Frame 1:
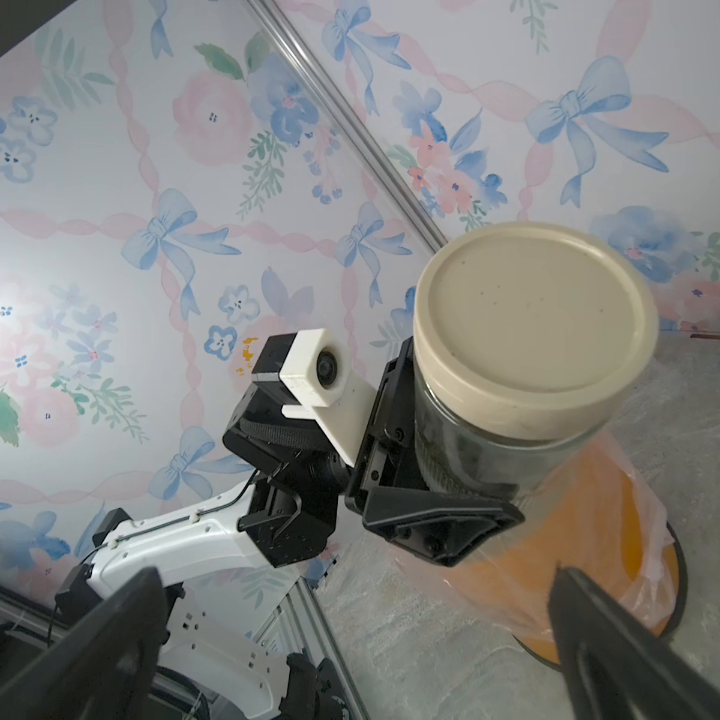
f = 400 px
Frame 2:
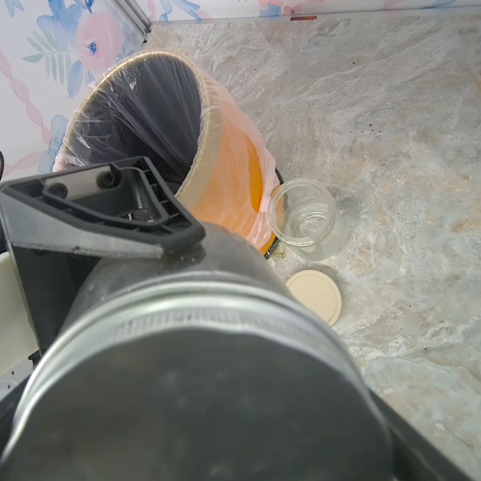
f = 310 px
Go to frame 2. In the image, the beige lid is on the right.
